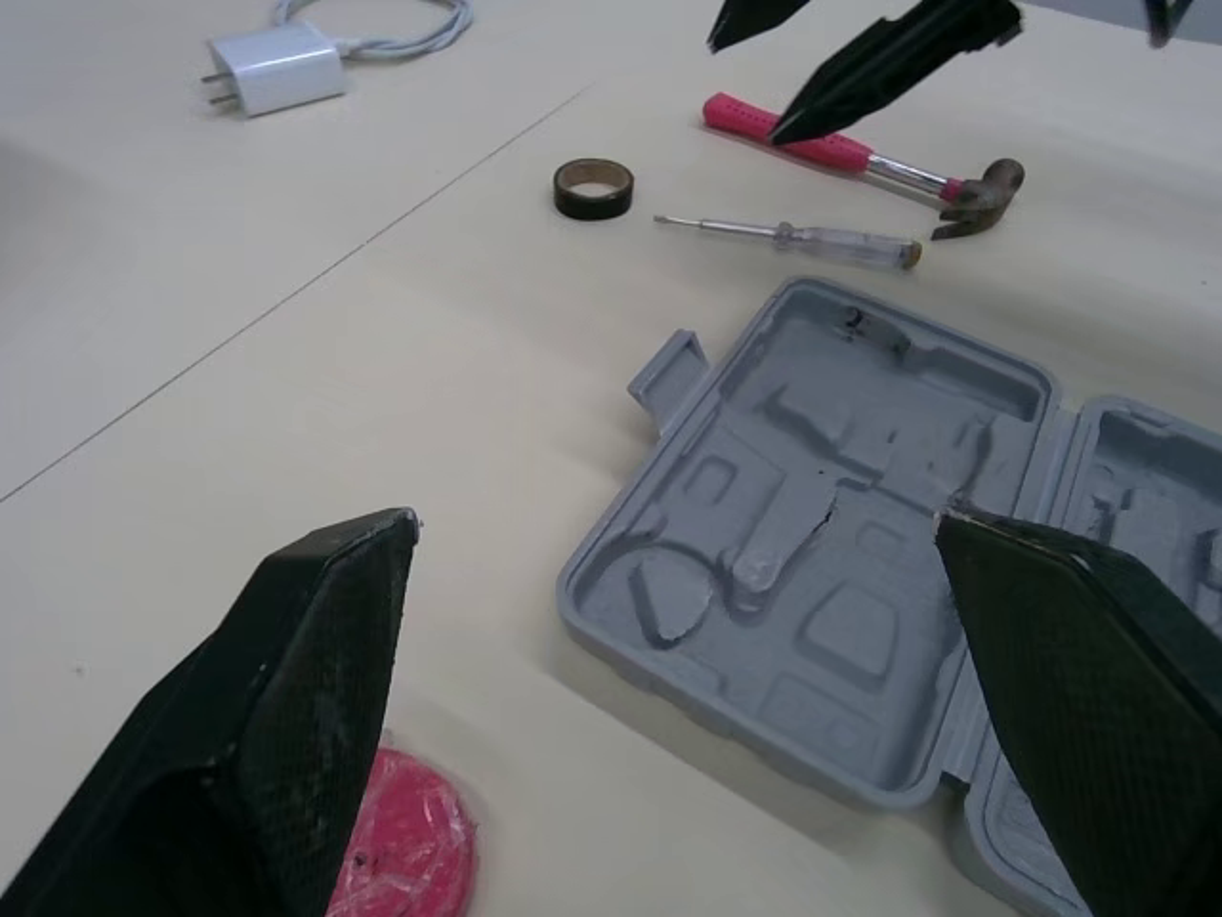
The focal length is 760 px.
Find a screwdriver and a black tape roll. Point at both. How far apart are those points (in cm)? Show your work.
Screwdriver: at (867, 249), depth ≈ 37.3 cm
Black tape roll: at (579, 205), depth ≈ 39.0 cm
Gap in the image plane ≈ 14.7 cm
Depth gap = 39.0 - 37.3 = 1.7 cm
Distance = sqrt(gap in the image plane^2 + depth gap^2) = sqrt(14.7^2 + 1.7^2) = 14.8 cm
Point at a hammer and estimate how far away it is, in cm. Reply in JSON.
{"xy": [978, 201], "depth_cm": 38.9}
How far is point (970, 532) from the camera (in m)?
0.093
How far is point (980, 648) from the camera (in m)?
0.091
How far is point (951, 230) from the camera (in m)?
0.390
